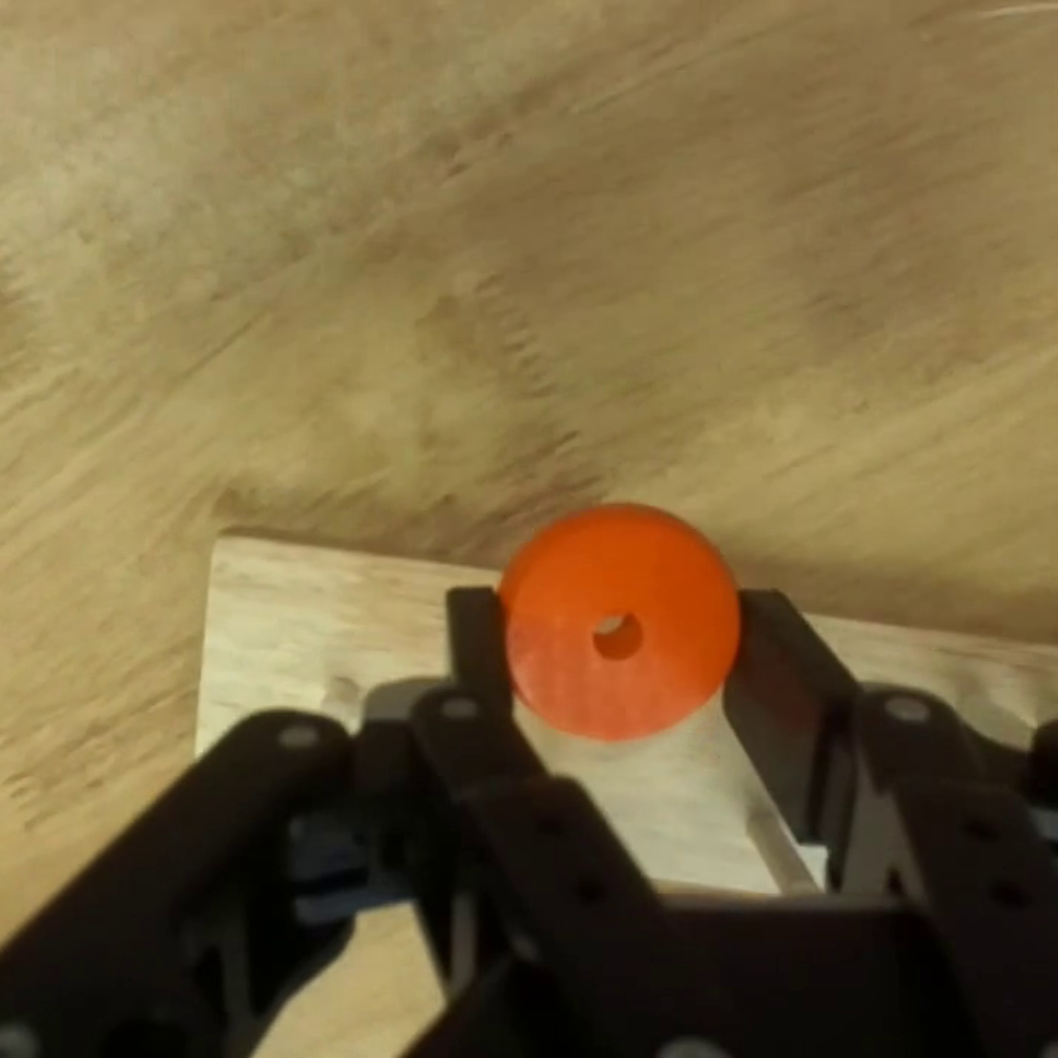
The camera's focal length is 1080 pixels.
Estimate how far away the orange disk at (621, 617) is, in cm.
16.6
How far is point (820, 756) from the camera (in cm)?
13.4
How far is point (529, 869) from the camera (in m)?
0.091
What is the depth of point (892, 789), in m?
0.103
